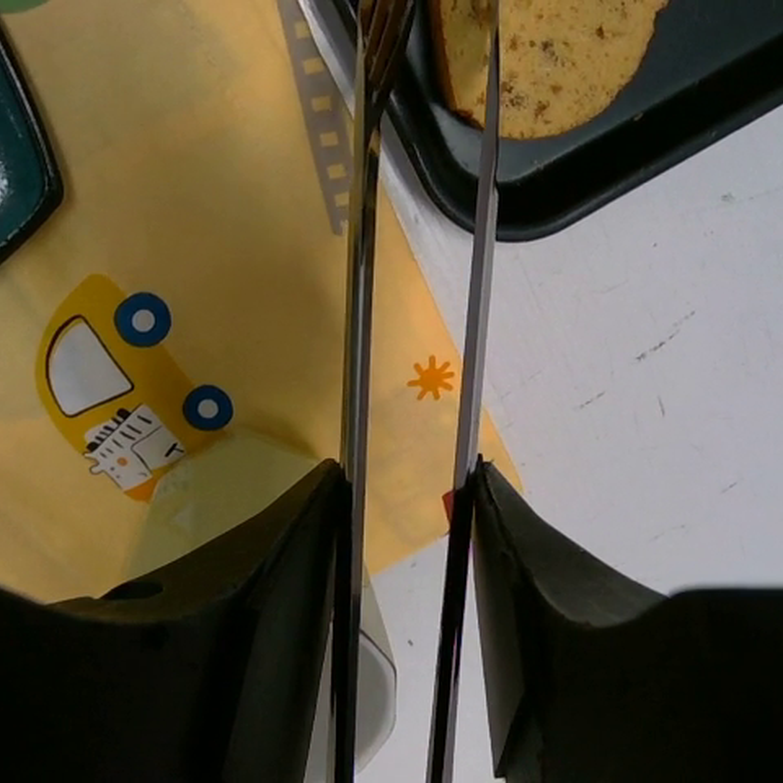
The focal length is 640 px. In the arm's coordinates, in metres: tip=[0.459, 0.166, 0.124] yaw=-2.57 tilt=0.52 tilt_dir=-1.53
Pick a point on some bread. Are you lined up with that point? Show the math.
Bread: pixel (557, 57)
Where the gripper would land: (339, 329)
Gap right in the image ≈ 0.068 m
Gap up in the image ≈ 0.092 m
Image right, in the arm's axes = (cos(yaw), sin(yaw)) = (cos(-2.57), sin(-2.57)) = (-0.841, -0.541)
Image up, in the arm's axes = (-sin(yaw), cos(yaw)) = (0.541, -0.841)
Move = gap right · image right + gap up · image up = 0.068 · (-0.841, -0.541) + 0.092 · (0.541, -0.841) = (-0.007, -0.114) m
Target = tip + move = (0.459, 0.166) + (-0.007, -0.114) = (0.452, 0.052) m
Length of the move = √((-0.007)² + (-0.114)²) = 0.114 m
Lined up (within 0.02 m)? 0.114 ≥ 0.02, so no
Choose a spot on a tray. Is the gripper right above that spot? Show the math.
Tray: pixel (679, 131)
Where the gripper would land: (339, 329)
Gap right in the image ≈ 0.121 m
Gap up in the image ≈ 0.071 m
Image right, in the arm's axes = (cos(yaw), sin(yaw)) = (cos(-2.57), sin(-2.57)) = (-0.841, -0.541)
Image up, in the arm's axes = (-sin(yaw), cos(yaw)) = (0.541, -0.841)
Move = gap right · image right + gap up · image up = 0.121 · (-0.841, -0.541) + 0.071 · (0.541, -0.841) = (-0.063, -0.125) m
Target = tip + move = (0.459, 0.166) + (-0.063, -0.125) = (0.396, 0.041) m
Length of the move = √((-0.063)² + (-0.125)²) = 0.140 m
Lined up (within 0.02 m)? 0.140 ≥ 0.02, so no
